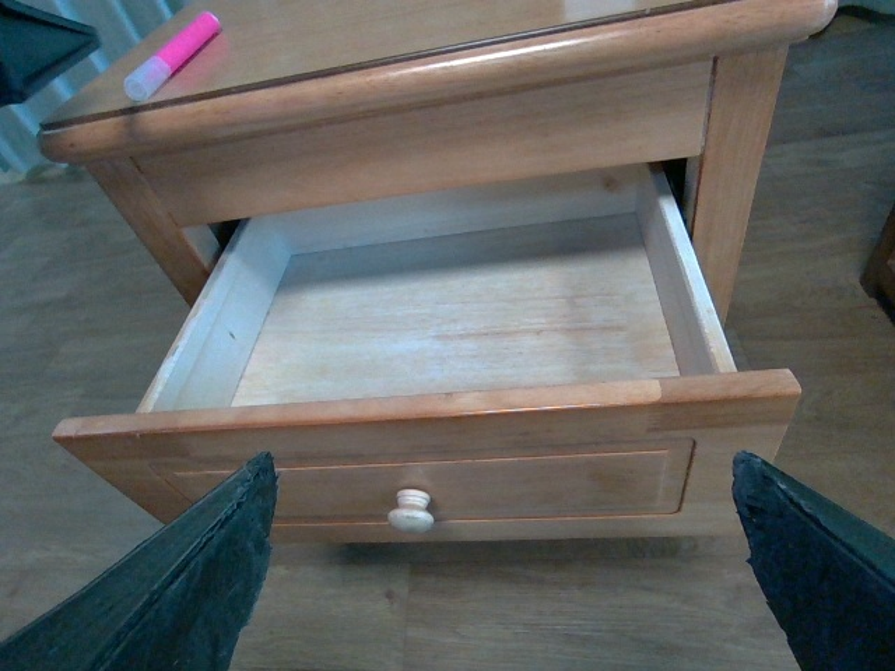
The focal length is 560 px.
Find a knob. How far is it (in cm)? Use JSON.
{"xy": [409, 517], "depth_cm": 29.4}
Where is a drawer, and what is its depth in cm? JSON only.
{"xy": [505, 350], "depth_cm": 41.9}
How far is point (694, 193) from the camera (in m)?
0.371
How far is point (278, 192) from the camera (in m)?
0.386
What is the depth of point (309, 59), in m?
0.341
